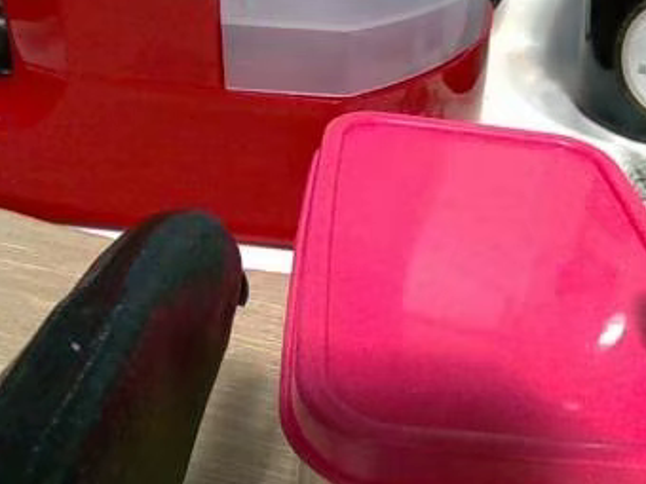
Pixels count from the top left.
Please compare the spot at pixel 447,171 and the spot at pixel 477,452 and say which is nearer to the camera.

spot at pixel 477,452

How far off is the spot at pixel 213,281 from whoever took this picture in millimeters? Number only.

96

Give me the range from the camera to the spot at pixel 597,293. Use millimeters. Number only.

112

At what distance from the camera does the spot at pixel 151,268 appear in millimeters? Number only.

82

